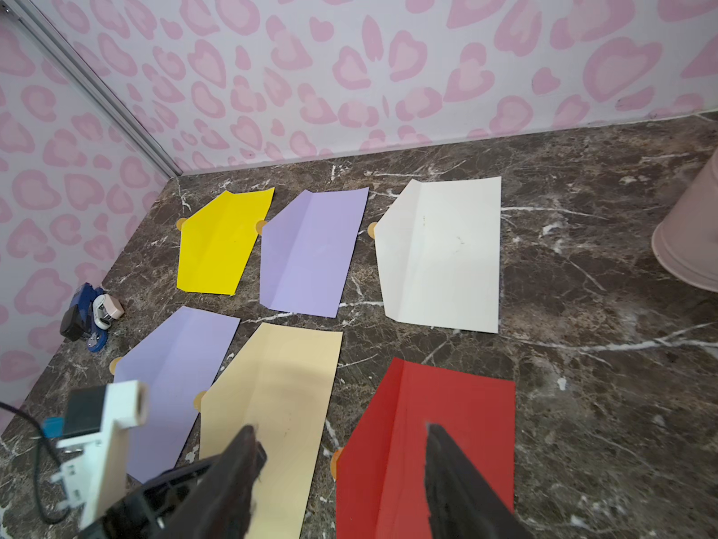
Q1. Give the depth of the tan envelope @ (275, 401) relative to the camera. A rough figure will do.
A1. About 37 cm.

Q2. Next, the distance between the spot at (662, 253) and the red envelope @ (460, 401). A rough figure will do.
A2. About 25 cm.

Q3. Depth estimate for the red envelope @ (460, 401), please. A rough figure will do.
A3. About 32 cm.

